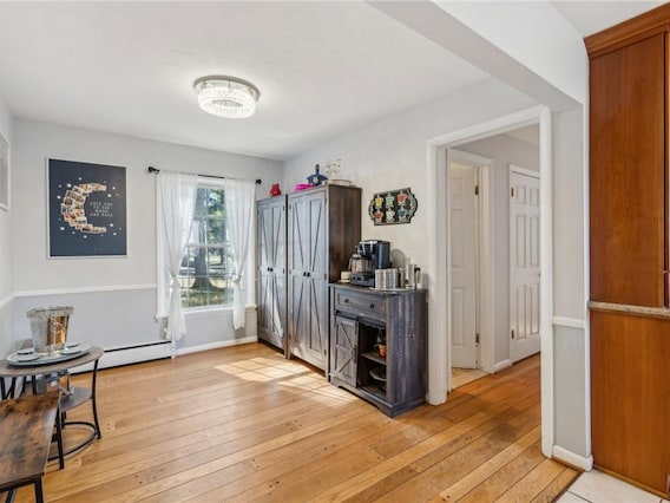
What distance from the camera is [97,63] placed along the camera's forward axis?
7.89 feet

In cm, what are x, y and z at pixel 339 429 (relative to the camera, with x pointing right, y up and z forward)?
(3, -128, 259)

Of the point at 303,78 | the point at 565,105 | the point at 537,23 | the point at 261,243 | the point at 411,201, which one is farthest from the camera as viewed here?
the point at 261,243

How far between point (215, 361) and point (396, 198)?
9.02 ft

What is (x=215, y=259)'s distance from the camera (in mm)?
4741

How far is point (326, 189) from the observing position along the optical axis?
11.6ft

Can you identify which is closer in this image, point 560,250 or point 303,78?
point 560,250

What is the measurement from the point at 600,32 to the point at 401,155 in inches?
62.7

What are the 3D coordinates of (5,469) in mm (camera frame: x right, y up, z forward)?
(-1248, -824, 1378)

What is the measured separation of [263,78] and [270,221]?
2171 mm

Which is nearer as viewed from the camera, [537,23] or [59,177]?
[537,23]

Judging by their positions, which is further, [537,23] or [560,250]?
[560,250]

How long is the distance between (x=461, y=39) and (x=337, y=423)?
252 cm

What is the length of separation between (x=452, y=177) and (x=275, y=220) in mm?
2147

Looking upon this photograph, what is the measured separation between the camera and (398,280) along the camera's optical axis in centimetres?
305

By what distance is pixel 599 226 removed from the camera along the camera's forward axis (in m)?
2.05

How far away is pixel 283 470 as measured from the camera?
2.13 meters

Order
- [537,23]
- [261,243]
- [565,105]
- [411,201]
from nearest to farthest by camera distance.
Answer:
[537,23] → [565,105] → [411,201] → [261,243]

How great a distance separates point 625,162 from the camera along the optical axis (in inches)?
76.8

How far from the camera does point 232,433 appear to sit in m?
2.55

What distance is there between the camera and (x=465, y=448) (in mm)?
2329

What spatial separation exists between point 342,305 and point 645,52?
104 inches

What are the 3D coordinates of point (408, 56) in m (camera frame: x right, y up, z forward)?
(0.47, 1.25, 2.29)
